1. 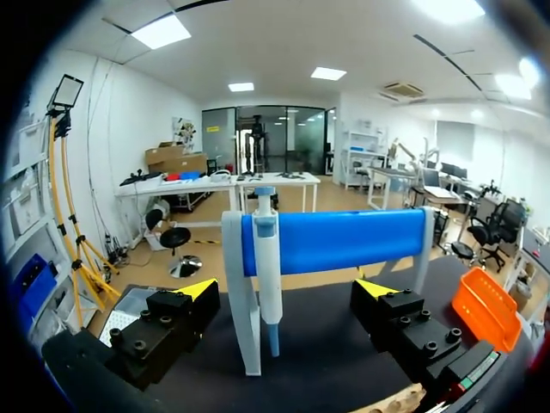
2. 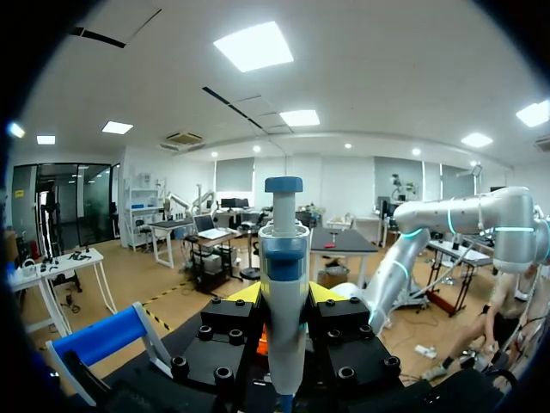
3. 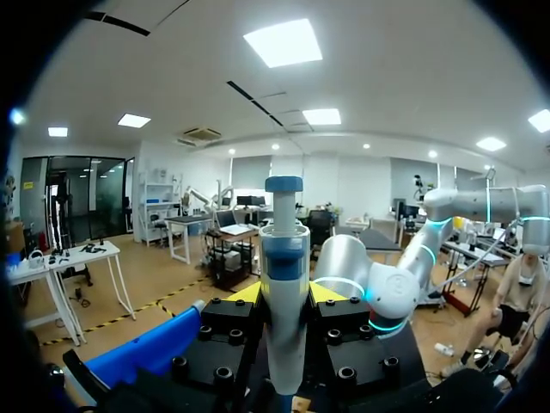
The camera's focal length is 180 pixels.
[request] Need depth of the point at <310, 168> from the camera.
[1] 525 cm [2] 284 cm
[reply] 1
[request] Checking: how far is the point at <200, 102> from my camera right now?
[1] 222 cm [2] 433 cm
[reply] 1
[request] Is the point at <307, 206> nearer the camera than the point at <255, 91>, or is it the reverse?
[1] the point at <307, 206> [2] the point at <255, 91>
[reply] 2
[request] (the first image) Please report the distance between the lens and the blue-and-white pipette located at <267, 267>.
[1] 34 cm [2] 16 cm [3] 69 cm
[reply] 2
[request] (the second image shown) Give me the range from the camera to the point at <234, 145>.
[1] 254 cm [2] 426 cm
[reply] 2
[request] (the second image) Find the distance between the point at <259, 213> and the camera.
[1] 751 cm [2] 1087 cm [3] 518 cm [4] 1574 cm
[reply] 3
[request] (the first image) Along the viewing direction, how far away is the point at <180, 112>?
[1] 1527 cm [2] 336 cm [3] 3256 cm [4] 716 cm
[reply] 2
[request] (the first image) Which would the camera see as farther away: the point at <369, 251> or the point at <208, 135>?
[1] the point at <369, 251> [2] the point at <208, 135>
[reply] 2
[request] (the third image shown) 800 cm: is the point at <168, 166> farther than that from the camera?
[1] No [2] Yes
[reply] 1
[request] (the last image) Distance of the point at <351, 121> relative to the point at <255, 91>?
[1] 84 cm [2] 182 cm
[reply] 2
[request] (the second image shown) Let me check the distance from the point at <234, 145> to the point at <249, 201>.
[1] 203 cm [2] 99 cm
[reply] 1
